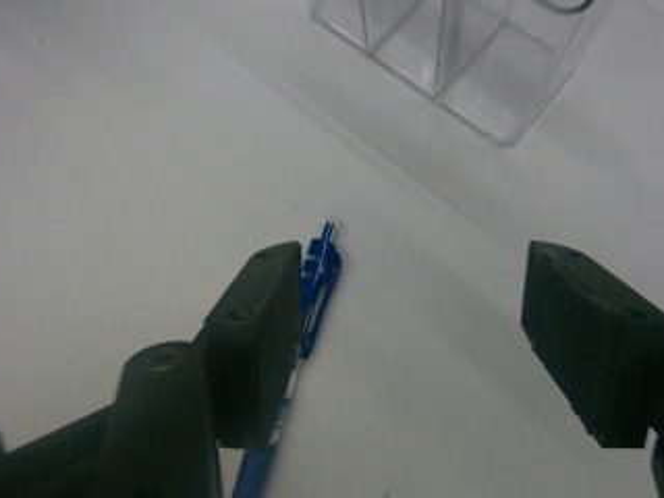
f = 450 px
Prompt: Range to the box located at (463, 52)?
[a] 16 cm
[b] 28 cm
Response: [a]

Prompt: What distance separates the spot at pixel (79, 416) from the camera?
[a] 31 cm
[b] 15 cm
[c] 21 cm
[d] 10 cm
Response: [c]

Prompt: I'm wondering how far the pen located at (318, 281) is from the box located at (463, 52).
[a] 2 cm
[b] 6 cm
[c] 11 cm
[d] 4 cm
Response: [c]

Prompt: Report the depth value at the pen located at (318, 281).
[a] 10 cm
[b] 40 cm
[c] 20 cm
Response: [c]

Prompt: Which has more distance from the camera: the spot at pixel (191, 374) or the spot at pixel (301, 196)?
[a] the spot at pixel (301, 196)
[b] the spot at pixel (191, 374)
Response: [a]

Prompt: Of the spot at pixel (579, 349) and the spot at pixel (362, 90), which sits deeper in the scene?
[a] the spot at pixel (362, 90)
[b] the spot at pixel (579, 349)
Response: [a]

